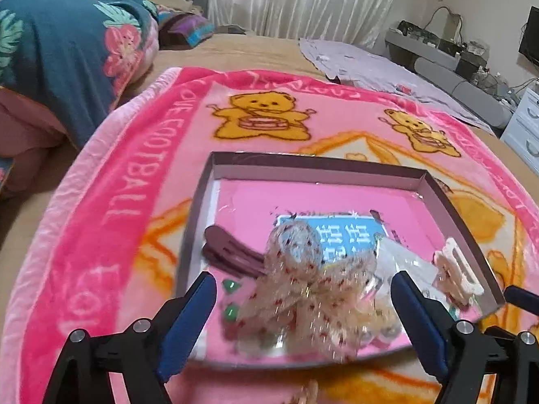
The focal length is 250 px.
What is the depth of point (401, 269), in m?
0.23
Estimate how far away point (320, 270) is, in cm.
17.9
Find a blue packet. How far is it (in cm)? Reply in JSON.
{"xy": [335, 232], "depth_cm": 26.3}
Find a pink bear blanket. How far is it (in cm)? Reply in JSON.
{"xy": [111, 212], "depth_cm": 22.8}
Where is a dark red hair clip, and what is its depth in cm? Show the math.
Pixel: (229, 255)
Edges: (221, 271), (240, 241)
Apparent size = √((240 - 221)² + (271 - 241)²) = 36 px
Physical size ≈ 3.2 cm
Distance = focal length · physical size / apparent size = 250 · 3.2 / 36 = 22.2 cm
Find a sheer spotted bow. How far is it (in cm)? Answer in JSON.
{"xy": [311, 298], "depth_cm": 16.1}
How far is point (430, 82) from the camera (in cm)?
183.3
